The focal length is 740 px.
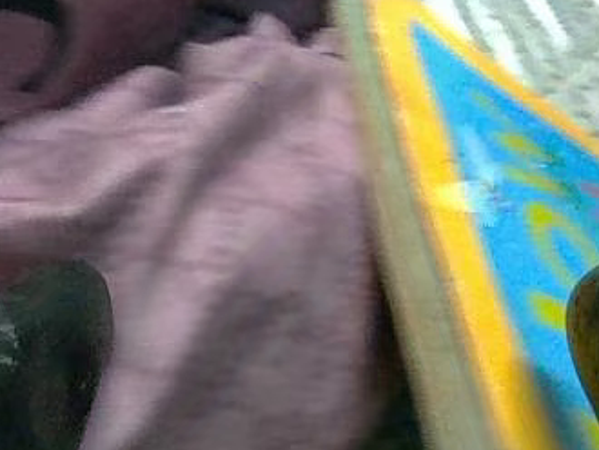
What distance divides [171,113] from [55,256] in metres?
0.036

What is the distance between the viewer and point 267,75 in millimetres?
146

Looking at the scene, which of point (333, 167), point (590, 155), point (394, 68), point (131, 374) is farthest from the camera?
point (590, 155)

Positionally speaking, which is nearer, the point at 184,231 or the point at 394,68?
the point at 184,231

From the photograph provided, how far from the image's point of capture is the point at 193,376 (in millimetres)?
104

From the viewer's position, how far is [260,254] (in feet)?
0.376

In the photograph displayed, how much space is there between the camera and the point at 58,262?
101 millimetres

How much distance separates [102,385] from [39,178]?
1.29 inches

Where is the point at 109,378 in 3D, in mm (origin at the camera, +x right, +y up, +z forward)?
(-26, -21, 99)

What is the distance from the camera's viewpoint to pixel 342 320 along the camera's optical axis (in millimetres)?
124

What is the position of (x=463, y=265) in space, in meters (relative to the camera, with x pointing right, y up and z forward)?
(0.028, -0.007, 0.128)

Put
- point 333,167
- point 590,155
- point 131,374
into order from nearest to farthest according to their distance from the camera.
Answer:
point 131,374, point 333,167, point 590,155

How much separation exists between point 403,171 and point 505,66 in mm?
223

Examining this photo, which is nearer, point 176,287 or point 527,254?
point 176,287

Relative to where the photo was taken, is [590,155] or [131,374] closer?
[131,374]

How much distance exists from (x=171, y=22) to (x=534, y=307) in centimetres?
8.7

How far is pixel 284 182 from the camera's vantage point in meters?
0.126

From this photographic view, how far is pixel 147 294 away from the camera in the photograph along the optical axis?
0.104 m

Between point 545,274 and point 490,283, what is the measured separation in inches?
0.94

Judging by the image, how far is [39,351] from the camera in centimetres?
7.6

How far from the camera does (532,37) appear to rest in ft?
1.258

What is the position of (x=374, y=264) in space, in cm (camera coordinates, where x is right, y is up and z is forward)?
(1.3, -0.7, 13.2)

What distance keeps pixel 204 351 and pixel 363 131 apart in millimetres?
63
